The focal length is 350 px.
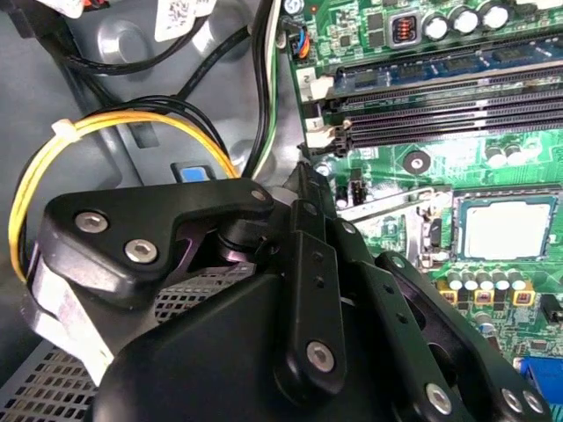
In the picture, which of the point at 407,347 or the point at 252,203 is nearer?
the point at 407,347

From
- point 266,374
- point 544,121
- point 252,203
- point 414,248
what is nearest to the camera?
point 266,374

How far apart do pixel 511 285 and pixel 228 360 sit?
0.573 feet

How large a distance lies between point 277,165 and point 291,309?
0.398 ft

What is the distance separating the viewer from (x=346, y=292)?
0.104 m

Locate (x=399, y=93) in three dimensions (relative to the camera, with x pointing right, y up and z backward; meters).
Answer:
(0.048, 0.046, -0.139)

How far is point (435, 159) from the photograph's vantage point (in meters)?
0.157

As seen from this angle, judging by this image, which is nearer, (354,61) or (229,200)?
(229,200)

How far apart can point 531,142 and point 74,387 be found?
196mm

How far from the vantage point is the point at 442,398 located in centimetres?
6.7

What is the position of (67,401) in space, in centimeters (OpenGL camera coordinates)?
(-6.9, -6.3, -11.2)

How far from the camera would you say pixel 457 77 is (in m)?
0.109

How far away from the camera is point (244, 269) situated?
0.372ft

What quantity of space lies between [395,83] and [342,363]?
0.090 m

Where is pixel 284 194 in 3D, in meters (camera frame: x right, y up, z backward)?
(0.002, 0.005, -0.136)

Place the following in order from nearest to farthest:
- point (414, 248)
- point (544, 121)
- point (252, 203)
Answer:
point (252, 203) → point (544, 121) → point (414, 248)

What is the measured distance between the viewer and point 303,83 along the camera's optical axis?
0.492 feet

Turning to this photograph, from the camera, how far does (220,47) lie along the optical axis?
0.511 feet

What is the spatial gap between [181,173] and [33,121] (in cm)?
7.5

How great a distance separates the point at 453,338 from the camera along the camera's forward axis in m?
0.097

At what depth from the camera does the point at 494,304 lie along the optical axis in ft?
0.649

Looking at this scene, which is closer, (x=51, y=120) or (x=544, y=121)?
(x=544, y=121)

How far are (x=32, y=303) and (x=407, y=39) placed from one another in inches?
5.53
